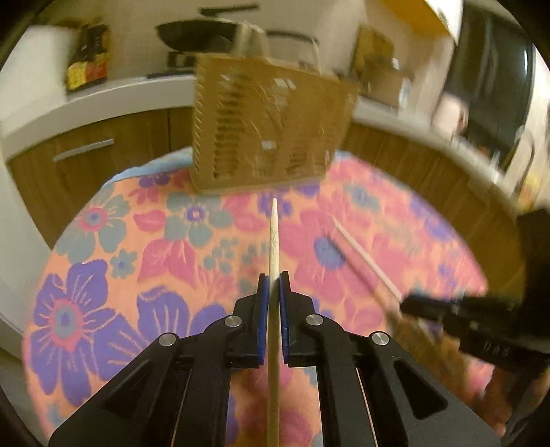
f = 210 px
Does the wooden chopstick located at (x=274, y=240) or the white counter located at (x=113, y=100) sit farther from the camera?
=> white counter
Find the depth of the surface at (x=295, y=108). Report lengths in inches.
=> 7.2
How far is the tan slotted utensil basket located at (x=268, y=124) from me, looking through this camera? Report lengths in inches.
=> 7.3
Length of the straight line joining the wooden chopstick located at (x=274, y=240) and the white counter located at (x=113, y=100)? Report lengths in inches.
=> 13.2
